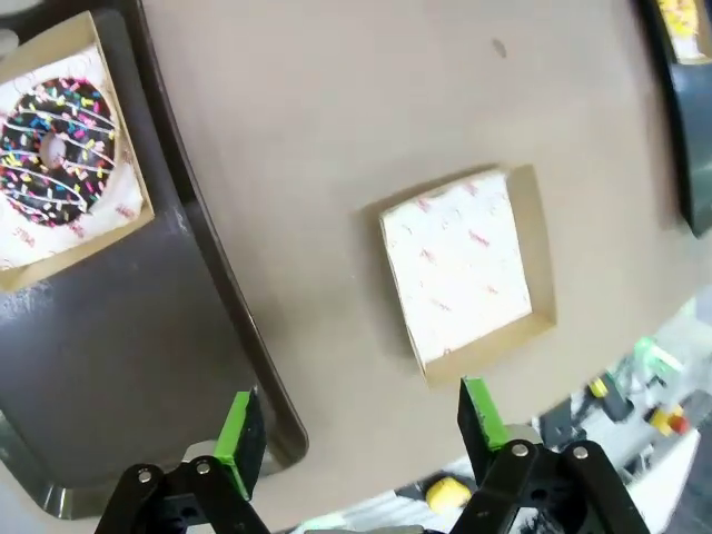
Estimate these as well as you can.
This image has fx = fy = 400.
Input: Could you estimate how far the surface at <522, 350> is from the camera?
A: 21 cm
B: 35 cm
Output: B
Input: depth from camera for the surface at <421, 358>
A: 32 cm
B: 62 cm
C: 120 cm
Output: A
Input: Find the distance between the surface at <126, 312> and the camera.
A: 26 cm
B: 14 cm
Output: A
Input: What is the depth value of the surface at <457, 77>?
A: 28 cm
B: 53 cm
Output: A
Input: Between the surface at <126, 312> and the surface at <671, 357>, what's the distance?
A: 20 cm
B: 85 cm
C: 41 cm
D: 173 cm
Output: B
